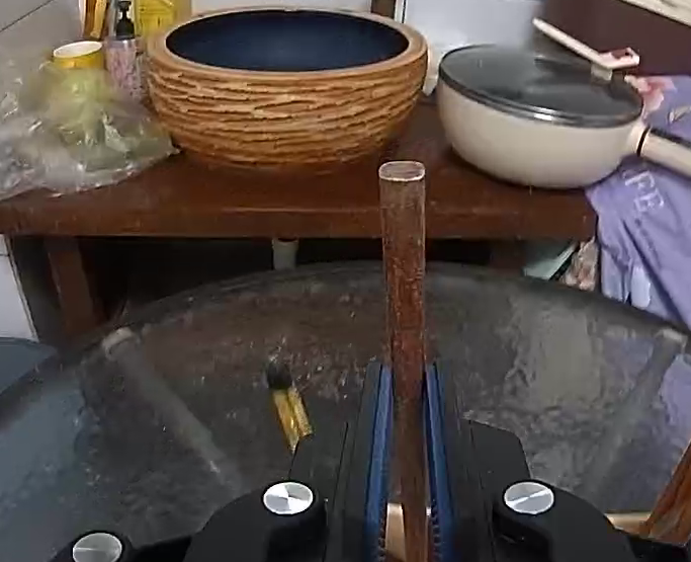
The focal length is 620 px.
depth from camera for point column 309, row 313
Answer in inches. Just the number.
22.4
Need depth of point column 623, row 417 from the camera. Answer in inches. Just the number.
18.4
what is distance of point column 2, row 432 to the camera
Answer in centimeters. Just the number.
42.3
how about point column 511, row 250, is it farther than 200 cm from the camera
nope
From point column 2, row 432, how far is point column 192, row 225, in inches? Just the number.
13.9
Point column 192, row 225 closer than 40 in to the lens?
yep
